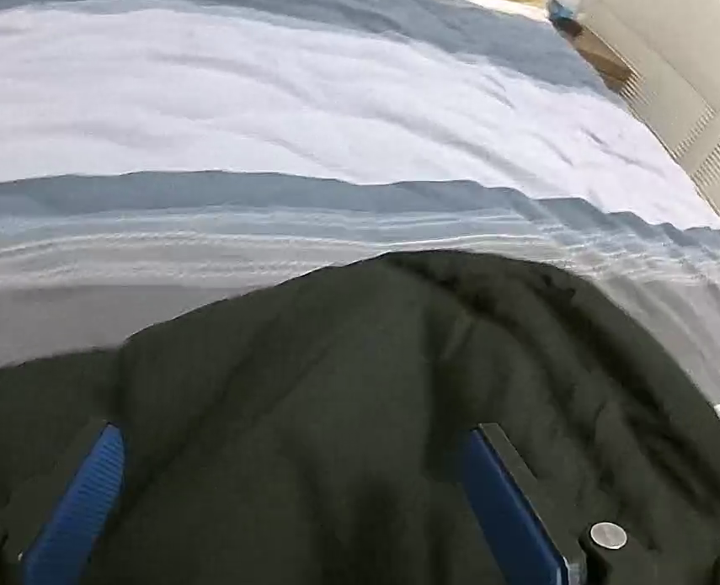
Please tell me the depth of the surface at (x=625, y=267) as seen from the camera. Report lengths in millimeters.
487mm
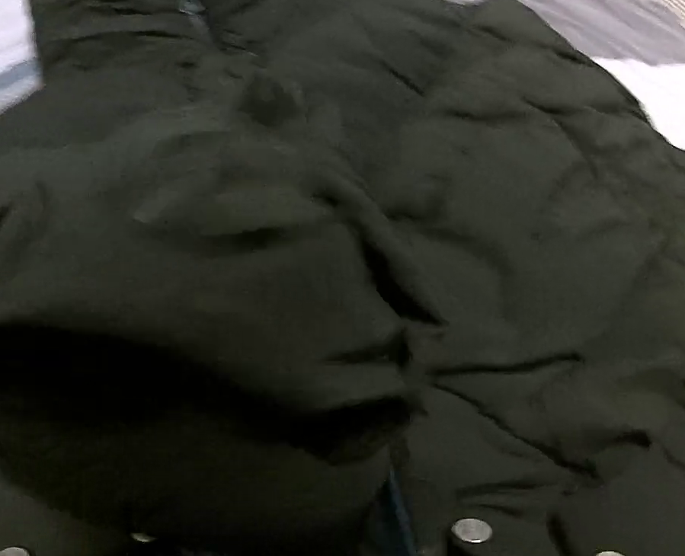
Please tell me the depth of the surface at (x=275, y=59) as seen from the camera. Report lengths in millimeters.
308mm
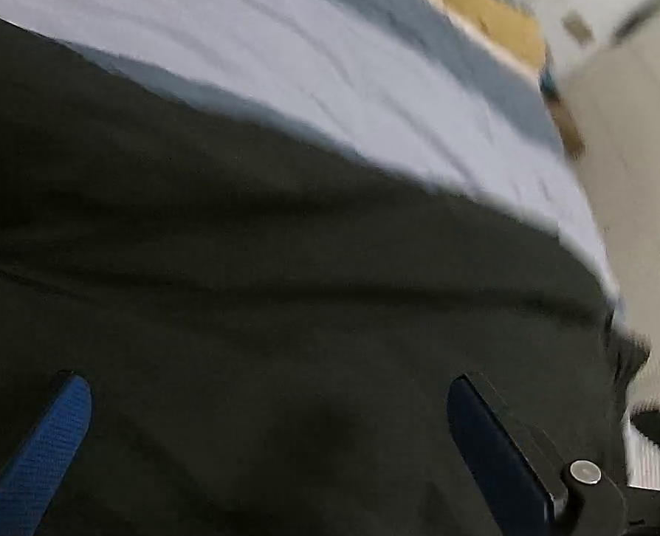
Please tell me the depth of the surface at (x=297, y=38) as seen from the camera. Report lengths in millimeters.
464mm
